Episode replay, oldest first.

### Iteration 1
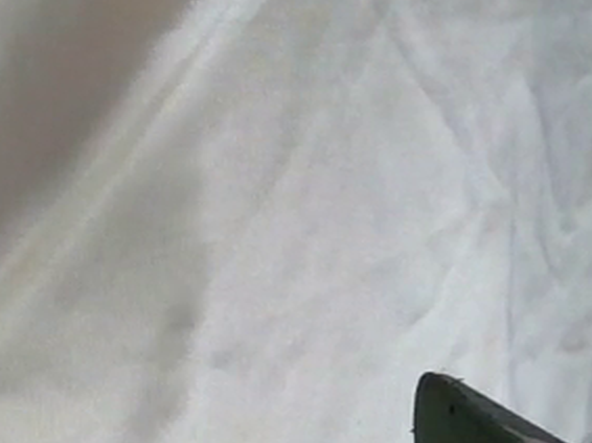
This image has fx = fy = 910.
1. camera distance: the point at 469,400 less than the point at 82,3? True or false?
True.
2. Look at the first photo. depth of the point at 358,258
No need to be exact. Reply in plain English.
Maybe 27 cm.

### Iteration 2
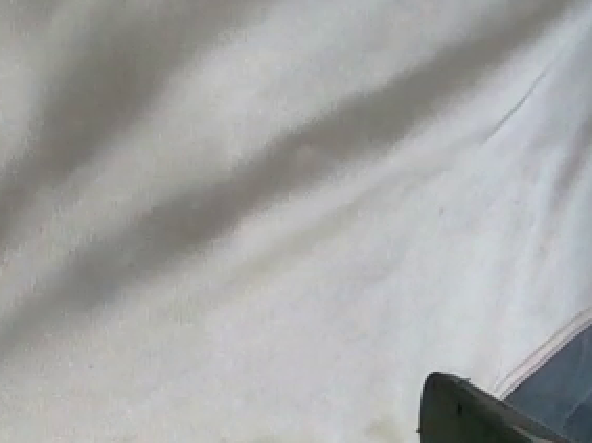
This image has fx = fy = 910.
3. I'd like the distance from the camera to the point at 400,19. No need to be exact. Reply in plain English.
About 24 cm.
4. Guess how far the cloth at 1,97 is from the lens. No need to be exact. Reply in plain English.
15 cm from the camera.
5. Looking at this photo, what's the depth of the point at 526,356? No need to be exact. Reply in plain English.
Approximately 34 cm.
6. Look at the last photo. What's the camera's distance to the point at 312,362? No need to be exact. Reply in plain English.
Roughly 24 cm from the viewpoint.

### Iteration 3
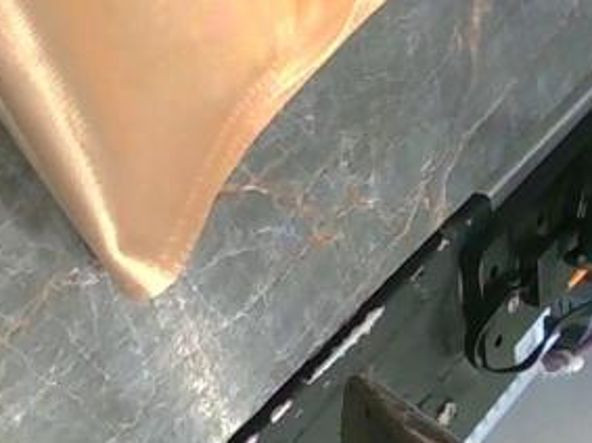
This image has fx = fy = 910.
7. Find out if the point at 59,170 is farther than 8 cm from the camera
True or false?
True.
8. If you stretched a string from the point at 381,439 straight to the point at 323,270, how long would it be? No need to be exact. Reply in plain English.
Estimated: 20 cm.
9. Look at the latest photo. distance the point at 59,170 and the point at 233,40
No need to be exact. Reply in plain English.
7 cm
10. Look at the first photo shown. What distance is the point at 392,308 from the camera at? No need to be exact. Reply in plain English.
The depth is 29 cm.

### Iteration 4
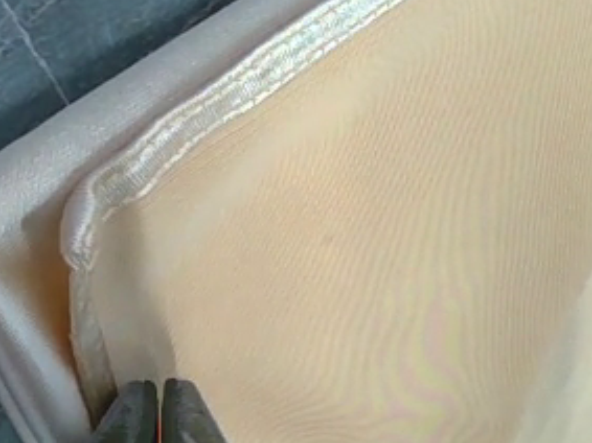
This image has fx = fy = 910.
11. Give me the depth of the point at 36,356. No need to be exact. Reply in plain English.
Depth: 12 cm.
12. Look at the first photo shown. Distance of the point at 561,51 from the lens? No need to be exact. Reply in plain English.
35 cm from the camera.
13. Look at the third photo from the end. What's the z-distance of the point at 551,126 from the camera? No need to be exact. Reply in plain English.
32 cm from the camera.

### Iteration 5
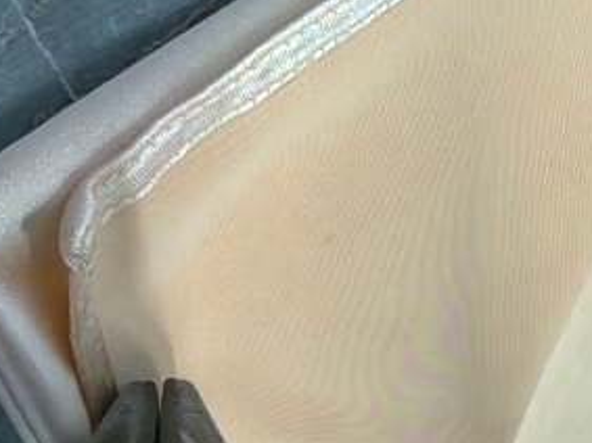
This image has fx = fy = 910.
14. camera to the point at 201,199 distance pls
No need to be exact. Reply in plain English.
Approximately 14 cm.
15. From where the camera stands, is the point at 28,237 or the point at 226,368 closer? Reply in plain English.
The point at 28,237, it seems.
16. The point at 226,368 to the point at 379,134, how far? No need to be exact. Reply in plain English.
5 cm
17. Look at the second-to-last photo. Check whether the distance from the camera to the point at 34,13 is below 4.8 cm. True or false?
False.
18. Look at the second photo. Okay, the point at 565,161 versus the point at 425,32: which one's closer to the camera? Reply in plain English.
The point at 425,32 is in front.

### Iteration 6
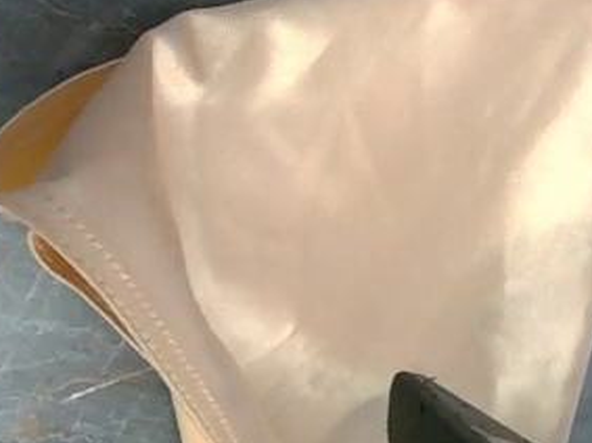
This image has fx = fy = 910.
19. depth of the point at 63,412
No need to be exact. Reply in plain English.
It's roughly 25 cm from the lens.
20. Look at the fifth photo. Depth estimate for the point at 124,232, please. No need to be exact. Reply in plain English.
It's 13 cm away.
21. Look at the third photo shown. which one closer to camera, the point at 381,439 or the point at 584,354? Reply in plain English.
The point at 381,439 is closer to the camera.
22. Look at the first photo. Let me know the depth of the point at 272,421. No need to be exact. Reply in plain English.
About 25 cm.
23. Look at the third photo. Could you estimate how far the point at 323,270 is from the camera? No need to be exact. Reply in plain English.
Roughly 32 cm from the viewpoint.
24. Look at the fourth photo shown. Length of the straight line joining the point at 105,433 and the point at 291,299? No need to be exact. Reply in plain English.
Looks like 6 cm.
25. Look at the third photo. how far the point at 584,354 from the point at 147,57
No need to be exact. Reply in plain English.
That's roughly 37 cm.
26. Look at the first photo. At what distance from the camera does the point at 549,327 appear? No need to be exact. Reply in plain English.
Roughly 39 cm from the viewpoint.
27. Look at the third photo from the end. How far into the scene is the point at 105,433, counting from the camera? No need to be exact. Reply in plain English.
About 11 cm.
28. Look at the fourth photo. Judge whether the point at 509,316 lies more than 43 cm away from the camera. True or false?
False.
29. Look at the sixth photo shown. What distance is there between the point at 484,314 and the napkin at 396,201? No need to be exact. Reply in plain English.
It comes to 7 cm.
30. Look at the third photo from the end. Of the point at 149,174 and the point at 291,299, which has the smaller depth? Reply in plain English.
Pretty sure it's the point at 149,174.
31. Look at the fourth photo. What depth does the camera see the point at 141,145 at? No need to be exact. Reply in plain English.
Roughly 13 cm from the viewpoint.
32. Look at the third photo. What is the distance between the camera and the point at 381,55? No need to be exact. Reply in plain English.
Close to 31 cm.
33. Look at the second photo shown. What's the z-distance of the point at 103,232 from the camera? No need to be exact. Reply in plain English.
17 cm from the camera.
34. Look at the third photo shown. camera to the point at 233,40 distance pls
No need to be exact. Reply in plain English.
It's 25 cm away.
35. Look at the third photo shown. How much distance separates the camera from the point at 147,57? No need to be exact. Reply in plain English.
About 22 cm from the camera.
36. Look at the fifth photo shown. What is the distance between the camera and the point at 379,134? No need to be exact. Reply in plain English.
It's about 17 cm away.
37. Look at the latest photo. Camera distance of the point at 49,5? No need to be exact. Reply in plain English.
Depth: 19 cm.
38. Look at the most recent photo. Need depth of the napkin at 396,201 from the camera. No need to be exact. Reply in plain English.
Around 29 cm.
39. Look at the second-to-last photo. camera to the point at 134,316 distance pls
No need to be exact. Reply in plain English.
It's 14 cm away.
